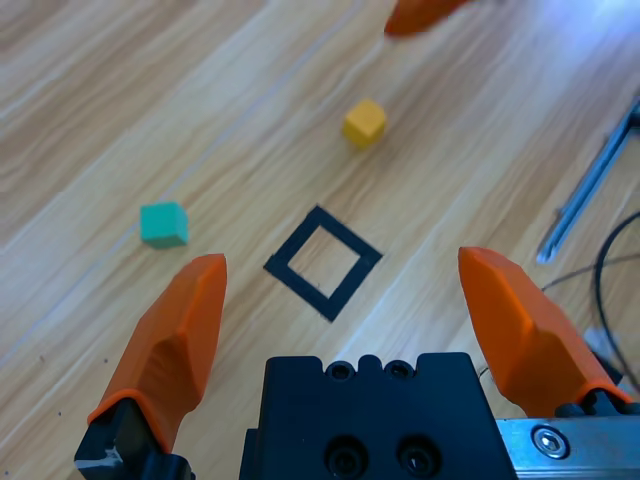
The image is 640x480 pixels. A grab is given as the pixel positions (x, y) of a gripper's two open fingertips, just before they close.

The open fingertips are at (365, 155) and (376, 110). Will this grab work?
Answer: Yes

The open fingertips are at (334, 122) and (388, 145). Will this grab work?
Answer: Yes

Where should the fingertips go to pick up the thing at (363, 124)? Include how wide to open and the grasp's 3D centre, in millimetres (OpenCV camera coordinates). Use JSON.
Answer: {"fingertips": [[341, 115], [383, 149]], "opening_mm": 72, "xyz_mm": [56, -142, 506]}

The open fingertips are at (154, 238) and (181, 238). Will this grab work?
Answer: No

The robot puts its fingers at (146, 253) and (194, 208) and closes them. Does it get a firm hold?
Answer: Yes

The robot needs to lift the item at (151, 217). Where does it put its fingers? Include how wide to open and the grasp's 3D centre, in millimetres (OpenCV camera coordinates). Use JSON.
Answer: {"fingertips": [[165, 196], [174, 263]], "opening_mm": 86, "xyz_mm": [-176, -16, 463]}

